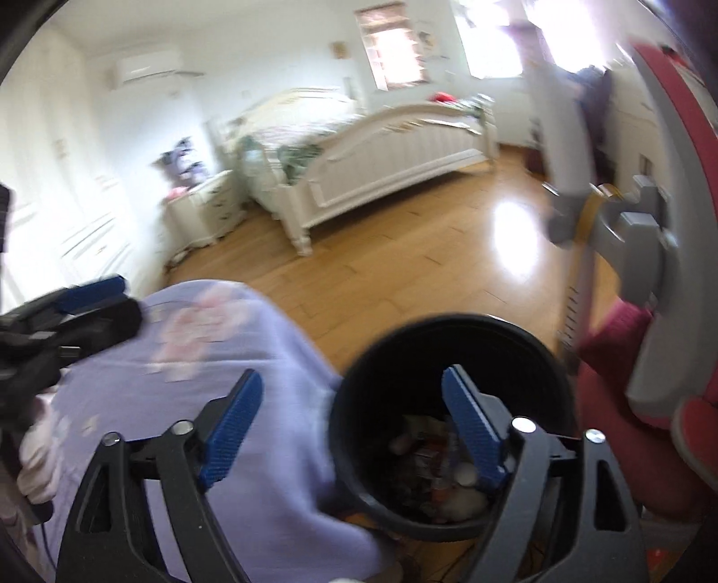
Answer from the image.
> If you stretched a string from point x=450, y=110 straight to point x=404, y=461, how long would it be? Measure in m. A rough figure will do.
Approximately 2.1 m.
> What's the camera's distance to point x=404, y=461? Measure in m. A rough figure will do.
Point x=404, y=461 sits about 0.4 m away.
> What depth would a depth sensor at the camera report for point x=450, y=110? Measure in m. A rough figure will do.
It's 1.6 m away.
